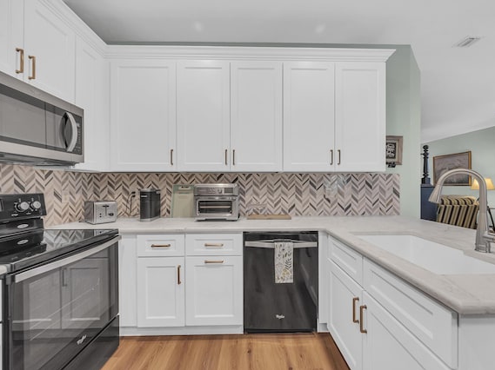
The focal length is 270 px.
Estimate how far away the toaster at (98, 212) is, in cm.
215.2
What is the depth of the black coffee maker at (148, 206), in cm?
224.2
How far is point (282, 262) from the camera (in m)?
2.002
